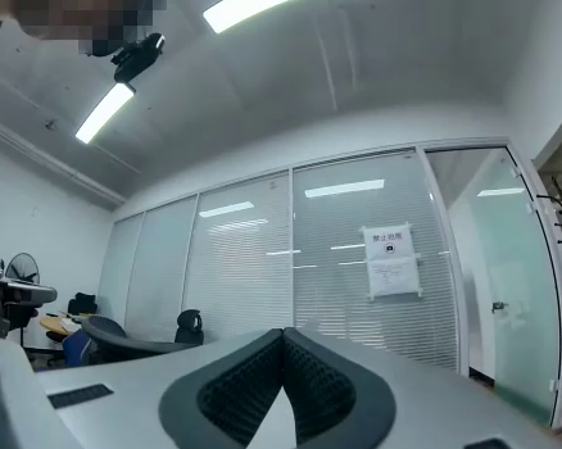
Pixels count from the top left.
<question>So is the point at column 363, row 101 further from the camera than 1 meter, would you say?</question>
<answer>Yes.</answer>
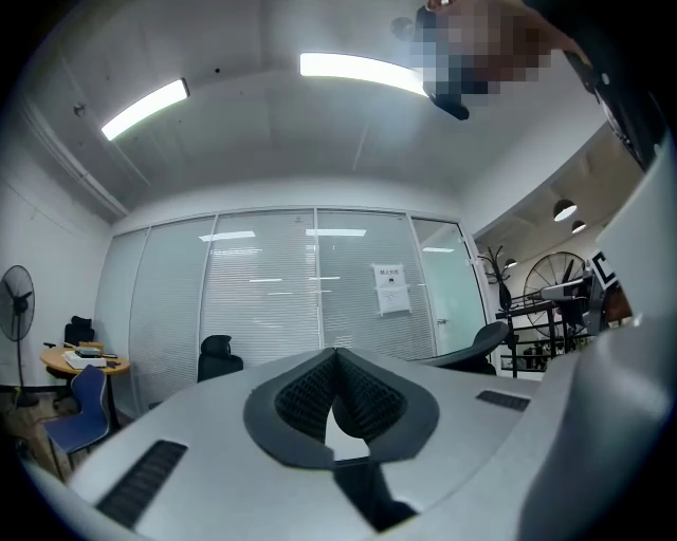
<question>So is the point at column 278, row 248 further from the camera than 3 meters, would you say?</question>
<answer>No.</answer>
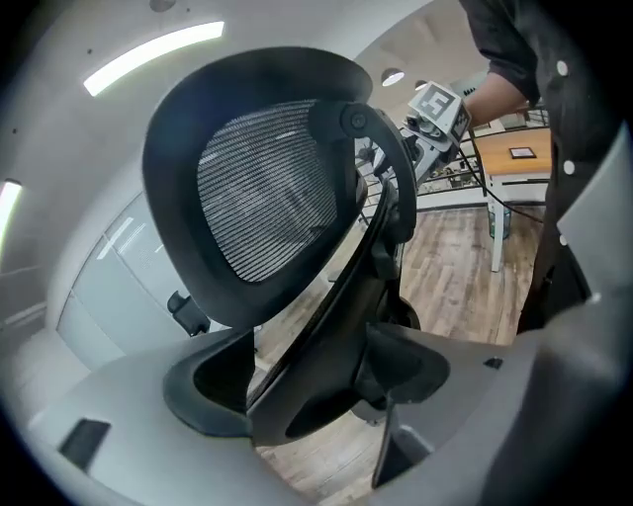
<question>So is the point at column 444, row 290 further from the camera than 0.47 meters, would you say?</question>
<answer>Yes.</answer>
